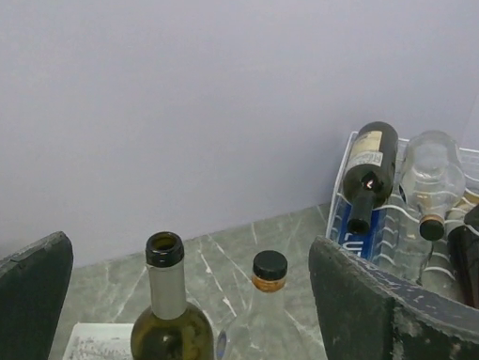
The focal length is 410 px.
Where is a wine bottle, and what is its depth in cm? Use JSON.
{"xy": [172, 329], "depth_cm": 33.3}
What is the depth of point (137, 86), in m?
0.589
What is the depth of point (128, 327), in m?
0.587
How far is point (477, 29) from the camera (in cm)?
76.1
